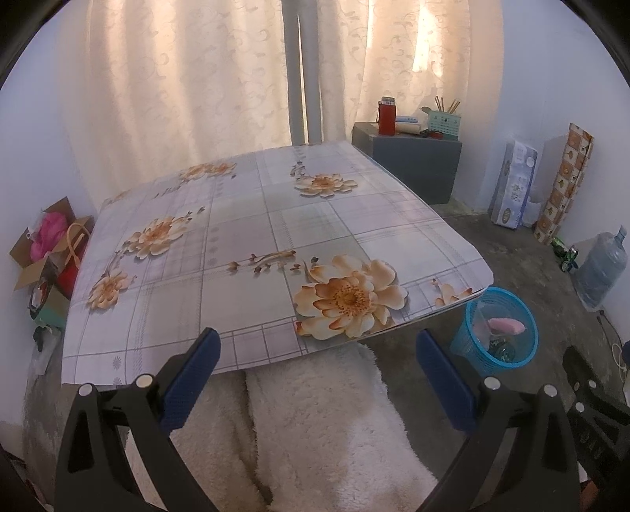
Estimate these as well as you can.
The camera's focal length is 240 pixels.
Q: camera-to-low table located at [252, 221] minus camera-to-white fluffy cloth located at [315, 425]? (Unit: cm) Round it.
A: 18 cm
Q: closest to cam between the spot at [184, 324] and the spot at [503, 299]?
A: the spot at [184, 324]
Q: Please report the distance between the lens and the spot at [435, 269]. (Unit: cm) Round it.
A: 25 cm
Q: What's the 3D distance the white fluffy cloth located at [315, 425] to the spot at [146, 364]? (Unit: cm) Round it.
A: 16 cm
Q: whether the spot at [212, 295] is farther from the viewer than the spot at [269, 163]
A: no
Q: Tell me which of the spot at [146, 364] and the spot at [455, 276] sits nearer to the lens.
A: the spot at [146, 364]
